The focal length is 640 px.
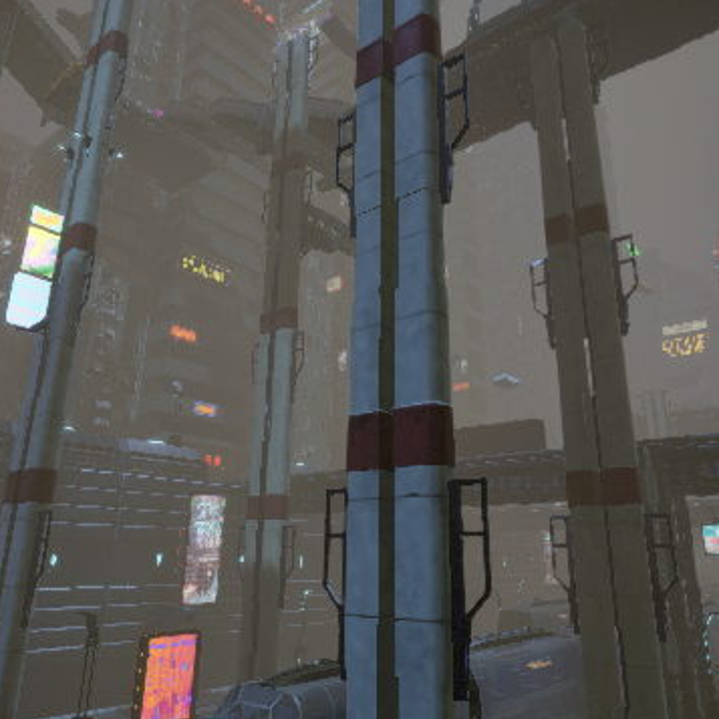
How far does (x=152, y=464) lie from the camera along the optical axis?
129 feet

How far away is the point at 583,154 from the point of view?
894 inches

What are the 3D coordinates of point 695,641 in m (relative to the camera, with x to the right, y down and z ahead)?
(13.05, 10.88, 25.13)

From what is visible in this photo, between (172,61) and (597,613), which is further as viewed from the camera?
(172,61)

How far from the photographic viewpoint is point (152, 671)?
35.9 metres

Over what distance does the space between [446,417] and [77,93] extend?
38348 mm

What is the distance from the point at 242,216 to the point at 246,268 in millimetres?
5281

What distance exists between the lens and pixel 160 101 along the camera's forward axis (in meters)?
59.9

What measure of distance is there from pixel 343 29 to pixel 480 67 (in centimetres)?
2710

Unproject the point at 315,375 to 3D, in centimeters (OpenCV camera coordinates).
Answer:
(-469, 160, 6941)

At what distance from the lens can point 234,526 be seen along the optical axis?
42.6 m

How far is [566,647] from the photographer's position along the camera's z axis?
2480 cm

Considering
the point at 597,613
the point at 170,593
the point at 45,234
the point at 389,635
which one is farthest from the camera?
the point at 170,593

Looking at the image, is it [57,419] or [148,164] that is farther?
[148,164]

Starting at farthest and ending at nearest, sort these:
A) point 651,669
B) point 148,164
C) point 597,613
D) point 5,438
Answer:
point 148,164, point 5,438, point 597,613, point 651,669

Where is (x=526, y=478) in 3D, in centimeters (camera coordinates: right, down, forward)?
(763, 535, 2938)

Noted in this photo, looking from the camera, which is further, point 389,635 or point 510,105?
point 510,105

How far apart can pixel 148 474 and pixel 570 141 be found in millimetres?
29648

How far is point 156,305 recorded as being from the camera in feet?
180

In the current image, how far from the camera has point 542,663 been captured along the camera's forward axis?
21.7 metres

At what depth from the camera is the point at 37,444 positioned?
71.2ft

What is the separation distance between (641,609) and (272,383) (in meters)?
18.7

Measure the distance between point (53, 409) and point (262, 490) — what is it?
10659 mm
